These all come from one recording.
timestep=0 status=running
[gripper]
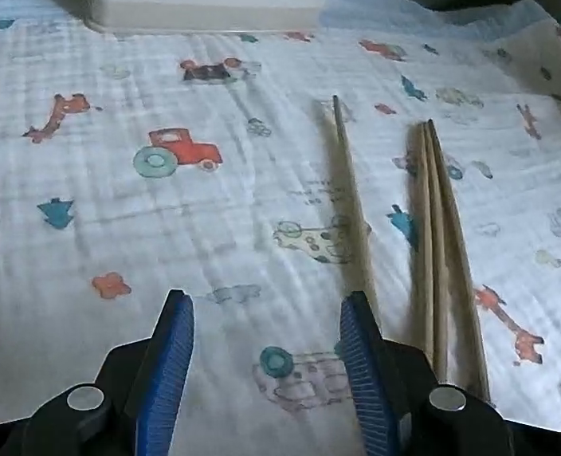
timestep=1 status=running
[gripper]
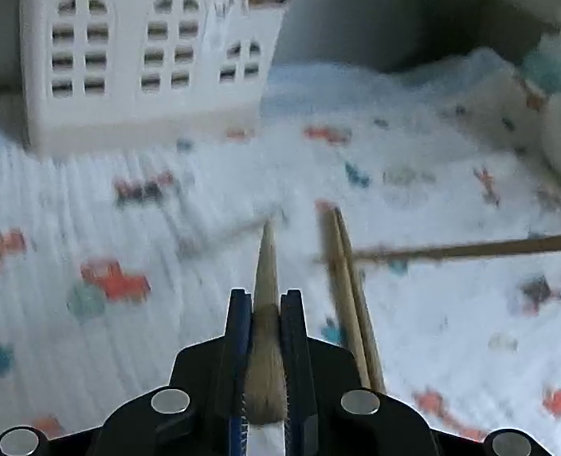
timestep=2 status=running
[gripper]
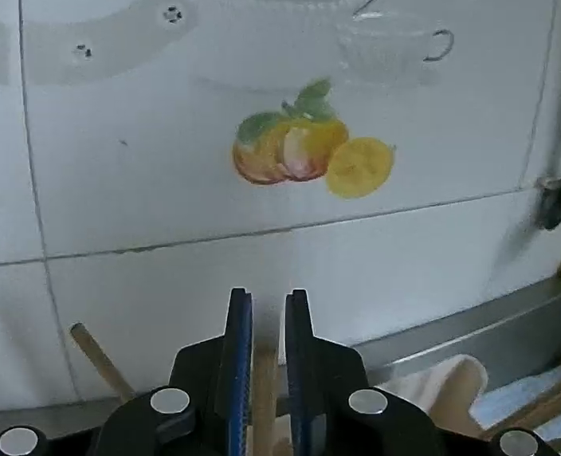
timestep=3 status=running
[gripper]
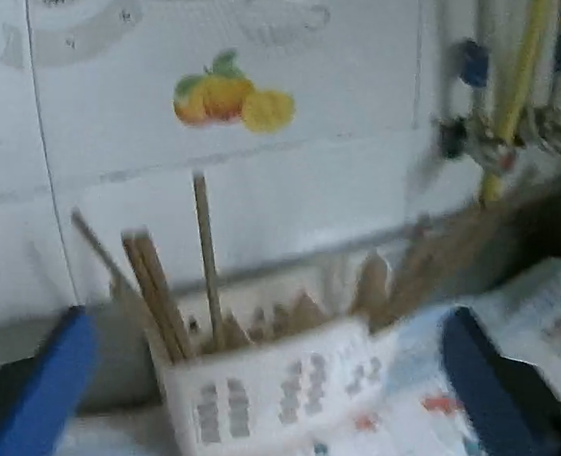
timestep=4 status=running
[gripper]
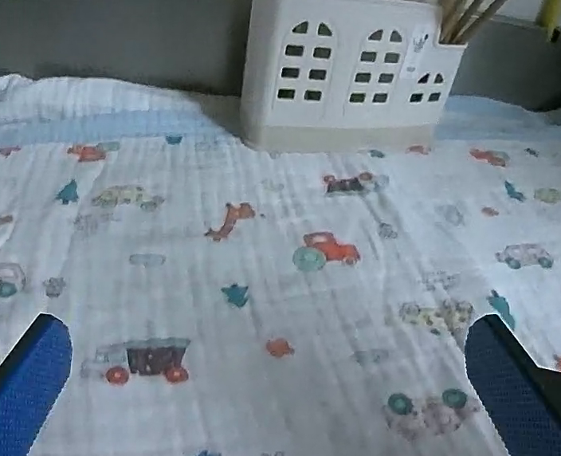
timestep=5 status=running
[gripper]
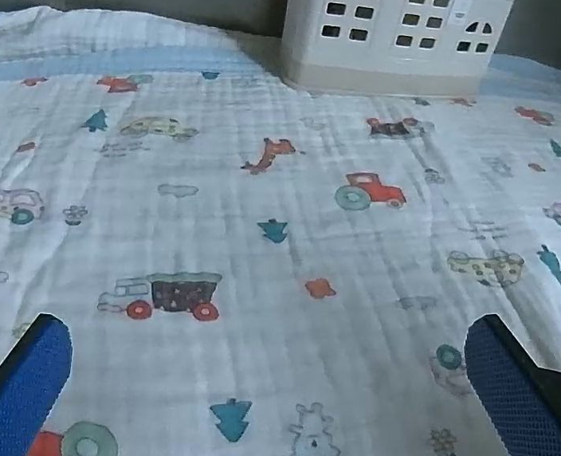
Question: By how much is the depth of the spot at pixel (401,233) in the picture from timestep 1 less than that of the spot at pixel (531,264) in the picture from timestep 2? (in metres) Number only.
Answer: 0.078

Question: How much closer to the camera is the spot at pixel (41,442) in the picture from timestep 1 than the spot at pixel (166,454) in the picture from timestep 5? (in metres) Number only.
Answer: 0.100

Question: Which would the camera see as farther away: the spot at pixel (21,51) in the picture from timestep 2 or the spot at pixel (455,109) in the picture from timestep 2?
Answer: spot at pixel (455,109) in the picture from timestep 2

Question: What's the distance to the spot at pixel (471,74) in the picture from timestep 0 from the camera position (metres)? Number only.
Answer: 0.423

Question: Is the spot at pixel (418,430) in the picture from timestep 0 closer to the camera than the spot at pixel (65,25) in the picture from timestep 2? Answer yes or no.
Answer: Yes.

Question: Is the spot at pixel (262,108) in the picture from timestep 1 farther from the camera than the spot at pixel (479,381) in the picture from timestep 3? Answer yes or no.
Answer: Yes.

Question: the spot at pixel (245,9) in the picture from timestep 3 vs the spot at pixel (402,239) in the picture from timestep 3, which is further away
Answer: spot at pixel (402,239) in the picture from timestep 3

